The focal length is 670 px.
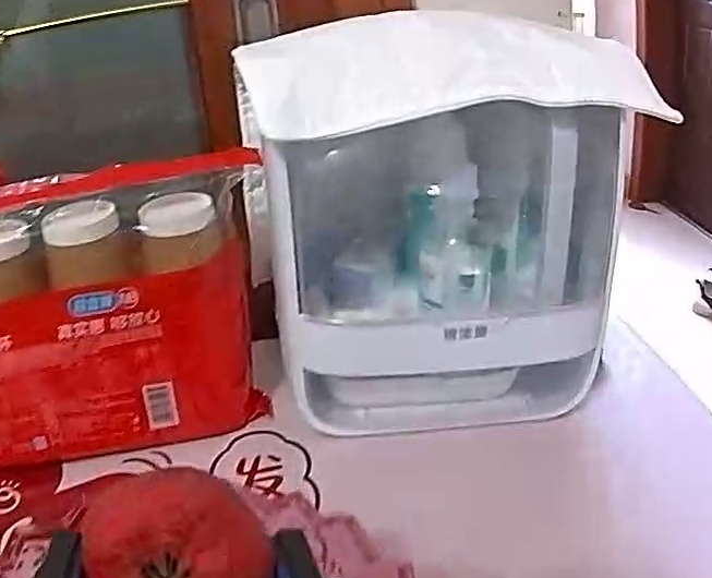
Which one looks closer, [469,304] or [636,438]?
[469,304]

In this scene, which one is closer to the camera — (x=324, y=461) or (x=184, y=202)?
(x=184, y=202)

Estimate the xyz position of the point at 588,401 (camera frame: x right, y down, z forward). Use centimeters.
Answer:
(20.8, 9.1, 55.9)

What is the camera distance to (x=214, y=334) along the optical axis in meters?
0.482

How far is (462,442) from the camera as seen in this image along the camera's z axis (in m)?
0.518

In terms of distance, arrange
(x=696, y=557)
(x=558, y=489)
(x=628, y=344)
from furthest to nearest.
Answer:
(x=628, y=344), (x=558, y=489), (x=696, y=557)

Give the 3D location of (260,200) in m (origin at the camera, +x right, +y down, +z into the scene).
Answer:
(-0.074, -0.071, 0.525)

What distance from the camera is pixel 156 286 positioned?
0.443 metres

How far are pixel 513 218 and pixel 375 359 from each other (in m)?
0.139

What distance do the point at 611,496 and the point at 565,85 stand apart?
288 mm

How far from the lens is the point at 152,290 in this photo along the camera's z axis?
444 mm

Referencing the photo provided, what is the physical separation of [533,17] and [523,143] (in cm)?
21.1

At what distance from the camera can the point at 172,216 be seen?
453 mm

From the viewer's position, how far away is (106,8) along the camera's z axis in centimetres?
52.5

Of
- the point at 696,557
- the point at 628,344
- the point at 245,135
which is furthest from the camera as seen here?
the point at 628,344

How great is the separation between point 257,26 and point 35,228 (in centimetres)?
26.4

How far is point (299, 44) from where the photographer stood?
41.3 centimetres

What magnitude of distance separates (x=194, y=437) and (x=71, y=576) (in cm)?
43.6

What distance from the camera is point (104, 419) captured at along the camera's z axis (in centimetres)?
47.5

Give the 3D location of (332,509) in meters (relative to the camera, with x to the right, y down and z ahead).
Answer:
(-0.013, 0.154, 0.453)

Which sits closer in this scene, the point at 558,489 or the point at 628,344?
the point at 558,489

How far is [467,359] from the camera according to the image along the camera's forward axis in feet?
1.550

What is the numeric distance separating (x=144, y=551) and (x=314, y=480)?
15.73 inches
